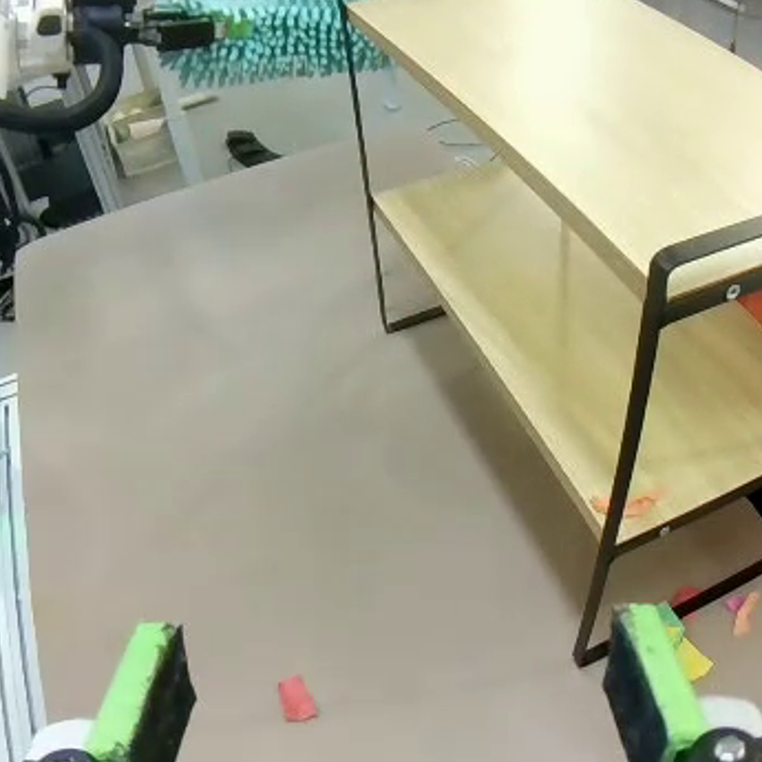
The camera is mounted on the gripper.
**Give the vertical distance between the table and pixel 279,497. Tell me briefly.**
Its height is 0.0 cm.

